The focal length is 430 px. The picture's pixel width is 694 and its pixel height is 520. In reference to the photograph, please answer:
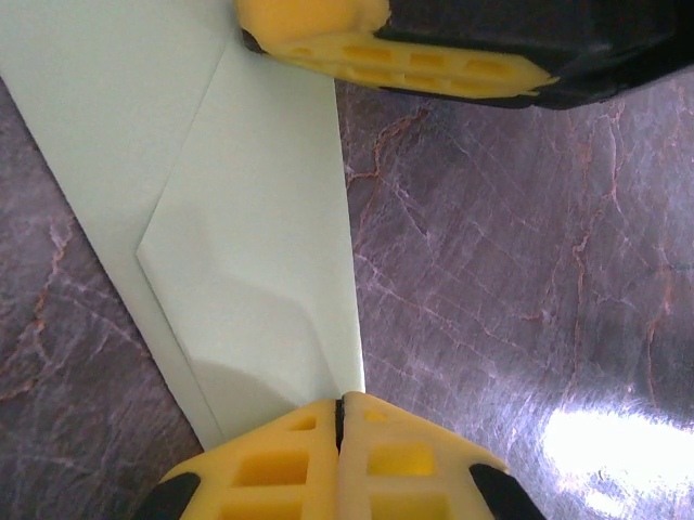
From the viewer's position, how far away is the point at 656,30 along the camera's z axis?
6.9 cm

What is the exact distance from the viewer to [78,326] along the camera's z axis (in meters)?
0.071

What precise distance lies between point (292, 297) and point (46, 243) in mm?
46

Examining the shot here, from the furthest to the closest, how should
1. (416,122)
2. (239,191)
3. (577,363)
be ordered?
1. (577,363)
2. (416,122)
3. (239,191)

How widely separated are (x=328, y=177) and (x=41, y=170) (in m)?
0.057

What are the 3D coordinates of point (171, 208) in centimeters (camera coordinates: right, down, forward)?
(-3.3, -1.0, 8.2)

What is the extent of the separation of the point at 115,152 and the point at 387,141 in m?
0.068

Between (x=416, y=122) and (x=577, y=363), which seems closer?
(x=416, y=122)

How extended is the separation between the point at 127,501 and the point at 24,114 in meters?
0.068

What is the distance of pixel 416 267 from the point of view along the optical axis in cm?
11.7

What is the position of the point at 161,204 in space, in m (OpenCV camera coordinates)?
(-0.034, -0.011, 0.081)

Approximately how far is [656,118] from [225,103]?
0.811ft

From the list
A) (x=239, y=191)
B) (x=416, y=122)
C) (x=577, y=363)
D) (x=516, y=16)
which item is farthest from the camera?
(x=577, y=363)

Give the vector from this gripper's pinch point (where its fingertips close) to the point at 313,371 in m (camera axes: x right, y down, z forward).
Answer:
(-0.007, -0.010, 0.002)

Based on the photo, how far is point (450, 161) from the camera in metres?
0.130

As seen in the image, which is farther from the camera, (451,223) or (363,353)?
(451,223)

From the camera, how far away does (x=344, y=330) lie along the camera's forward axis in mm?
101

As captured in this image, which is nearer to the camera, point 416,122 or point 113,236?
point 113,236

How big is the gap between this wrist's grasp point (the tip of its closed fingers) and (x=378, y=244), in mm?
43

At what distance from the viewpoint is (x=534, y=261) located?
0.488 ft

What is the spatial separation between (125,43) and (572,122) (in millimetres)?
169

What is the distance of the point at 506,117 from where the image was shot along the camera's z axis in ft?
0.494

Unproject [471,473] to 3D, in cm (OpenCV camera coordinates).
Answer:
(1.8, 3.0, 6.0)

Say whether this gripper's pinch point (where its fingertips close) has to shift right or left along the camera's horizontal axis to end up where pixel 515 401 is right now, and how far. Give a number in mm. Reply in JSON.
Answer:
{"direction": "right", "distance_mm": 53}

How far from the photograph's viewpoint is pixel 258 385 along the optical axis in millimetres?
87

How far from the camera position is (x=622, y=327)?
17.9 cm

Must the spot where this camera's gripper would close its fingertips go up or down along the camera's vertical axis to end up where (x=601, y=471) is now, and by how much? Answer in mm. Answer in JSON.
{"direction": "down", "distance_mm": 43}
